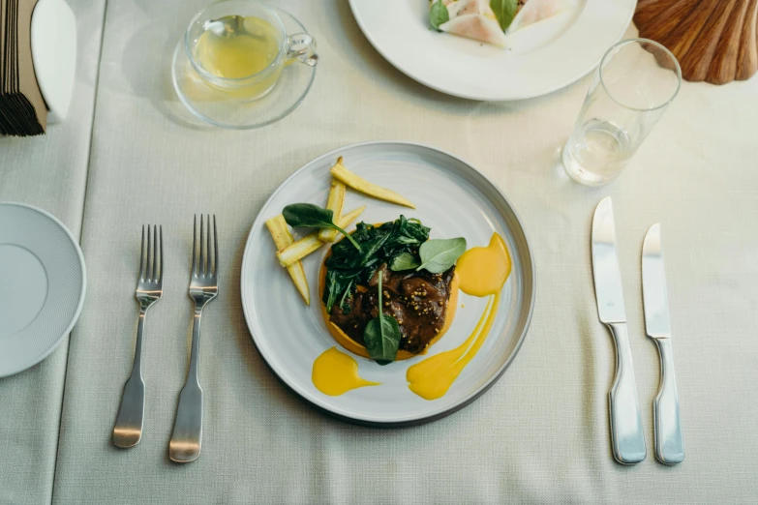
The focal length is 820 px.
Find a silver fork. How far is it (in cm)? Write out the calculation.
Position in the image: (192, 388)
Edges: (184, 461), (209, 216)
Size in the image = √((209 - 184)² + (461 - 216)²) = 246 px
Actual size ≈ 19.7 cm
Distance = focal length · actual size / size in the image = 820 · 19.7 / 246 = 65.7 cm
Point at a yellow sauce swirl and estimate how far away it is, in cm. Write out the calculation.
Position in the image: (473, 283)
Edges: (427, 398), (502, 241)
Size in the image = √((502 - 427)² + (398 - 241)²) = 174 px
Actual size ≈ 14.3 cm
Distance = focal length · actual size / size in the image = 820 · 14.3 / 174 = 67.4 cm
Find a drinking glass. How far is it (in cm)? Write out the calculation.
Position in the image: (620, 108)
Edges: (577, 180), (658, 44)
Size in the image = √((658 - 577)² + (180 - 44)²) = 158 px
Actual size ≈ 14.0 cm
Distance = focal length · actual size / size in the image = 820 · 14.0 / 158 = 72.7 cm
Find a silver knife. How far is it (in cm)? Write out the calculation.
Position in the image: (618, 328)
Edges: (600, 200), (631, 463)
Size in the image = √((631 - 600)² + (463 - 200)²) = 265 px
Actual size ≈ 21.9 cm
Distance = focal length · actual size / size in the image = 820 · 21.9 / 265 = 67.8 cm
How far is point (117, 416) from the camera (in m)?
0.646
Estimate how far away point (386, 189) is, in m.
0.711
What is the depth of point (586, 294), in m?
0.696
